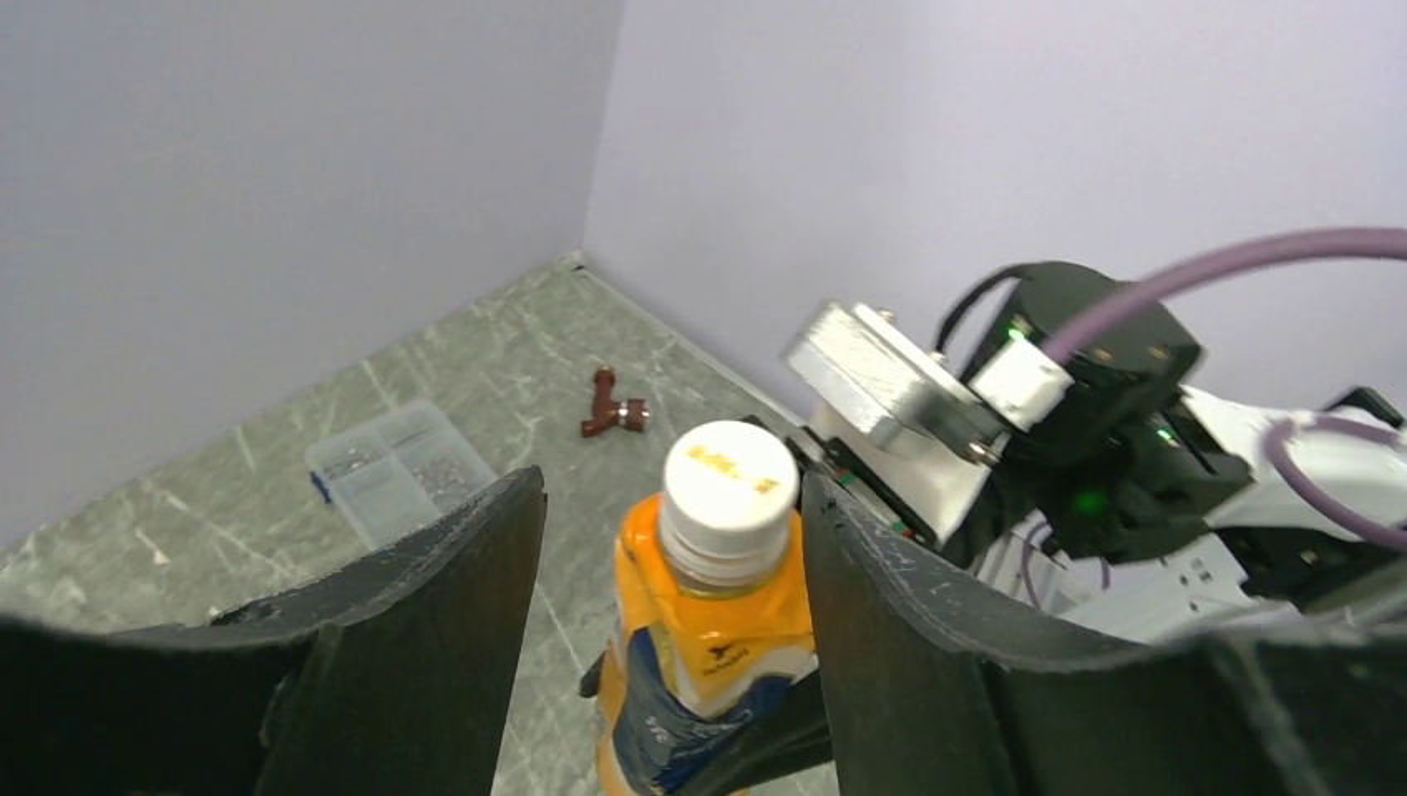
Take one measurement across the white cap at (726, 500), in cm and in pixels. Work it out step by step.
True size ≈ 3.7 cm
Endpoints: (710, 583), (742, 423)
Size in the image = √((742 - 710)² + (583 - 423)²) = 163 px
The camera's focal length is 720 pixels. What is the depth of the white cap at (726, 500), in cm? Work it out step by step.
Depth = focal length × true size / size in the image = 720 × 3.7 / 163 = 16.3 cm
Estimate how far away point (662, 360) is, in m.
0.964
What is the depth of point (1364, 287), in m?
0.600
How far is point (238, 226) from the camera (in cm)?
60.9
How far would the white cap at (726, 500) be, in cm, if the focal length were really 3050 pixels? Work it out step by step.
Depth = focal length × true size / size in the image = 3050 × 3.7 / 163 = 69.2 cm
